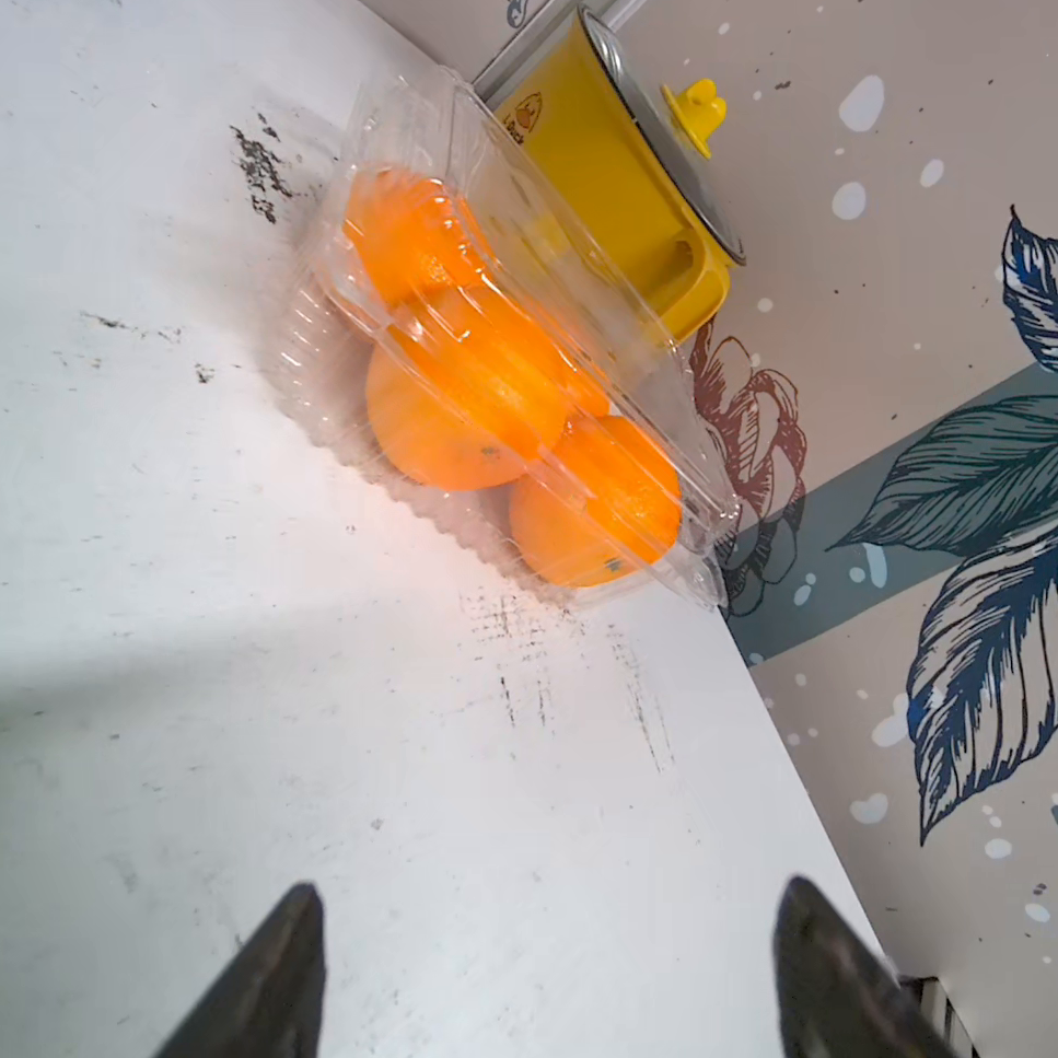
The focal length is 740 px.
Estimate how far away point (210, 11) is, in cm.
34.5
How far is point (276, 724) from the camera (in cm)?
19.7
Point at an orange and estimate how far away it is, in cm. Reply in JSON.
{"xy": [583, 543], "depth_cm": 28.3}
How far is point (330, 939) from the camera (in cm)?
18.1
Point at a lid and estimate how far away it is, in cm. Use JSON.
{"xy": [671, 146], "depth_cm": 40.0}
